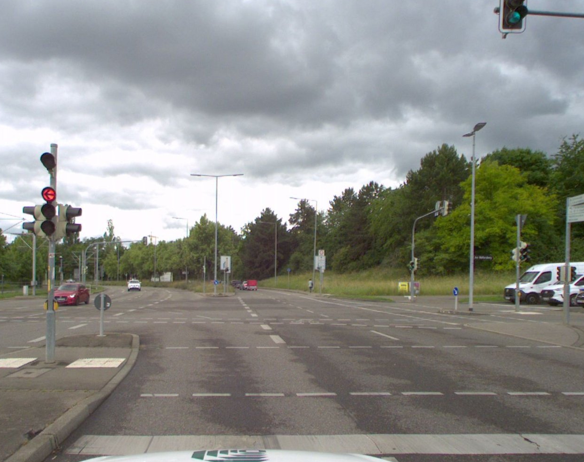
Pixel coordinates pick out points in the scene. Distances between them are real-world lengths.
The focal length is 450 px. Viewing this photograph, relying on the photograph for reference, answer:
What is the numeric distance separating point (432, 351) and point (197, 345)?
16.6 ft

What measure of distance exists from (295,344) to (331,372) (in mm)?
3016

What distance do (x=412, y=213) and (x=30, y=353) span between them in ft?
175

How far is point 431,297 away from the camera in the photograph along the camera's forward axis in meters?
36.5

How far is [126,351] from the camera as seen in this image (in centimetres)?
875

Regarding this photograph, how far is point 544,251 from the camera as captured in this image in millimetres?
49357

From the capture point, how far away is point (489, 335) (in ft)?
41.4

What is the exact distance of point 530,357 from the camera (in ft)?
30.4

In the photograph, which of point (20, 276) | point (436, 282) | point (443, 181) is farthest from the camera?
point (20, 276)

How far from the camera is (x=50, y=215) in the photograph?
7.40 meters

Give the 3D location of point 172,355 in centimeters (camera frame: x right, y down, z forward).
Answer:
(-242, 244, 863)

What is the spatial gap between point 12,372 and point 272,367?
14.2 ft

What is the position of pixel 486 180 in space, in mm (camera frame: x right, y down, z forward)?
(19754, -4957, 52228)

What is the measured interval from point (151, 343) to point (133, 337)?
1.91 ft

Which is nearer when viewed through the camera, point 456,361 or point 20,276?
point 456,361

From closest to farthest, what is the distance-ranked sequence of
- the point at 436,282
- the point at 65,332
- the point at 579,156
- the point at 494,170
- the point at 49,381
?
the point at 49,381
the point at 65,332
the point at 436,282
the point at 494,170
the point at 579,156

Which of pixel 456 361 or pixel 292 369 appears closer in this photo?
pixel 292 369

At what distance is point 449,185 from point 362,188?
2018cm

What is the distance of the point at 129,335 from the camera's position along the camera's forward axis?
34.1 ft

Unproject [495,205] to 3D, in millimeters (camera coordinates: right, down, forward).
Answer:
(19997, -2242, 50428)

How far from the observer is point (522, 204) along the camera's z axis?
47.5 m

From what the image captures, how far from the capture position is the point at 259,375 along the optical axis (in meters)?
7.02

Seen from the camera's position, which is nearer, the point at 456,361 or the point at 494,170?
the point at 456,361
